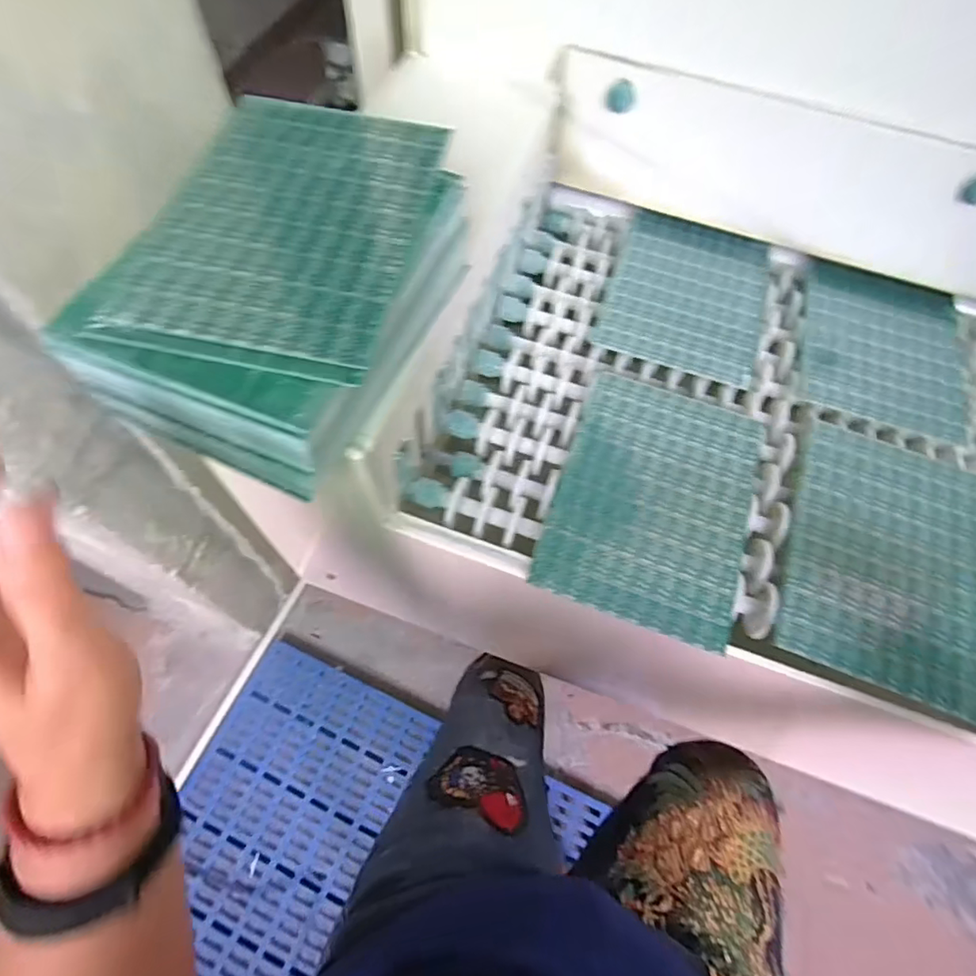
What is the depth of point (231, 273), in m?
0.303
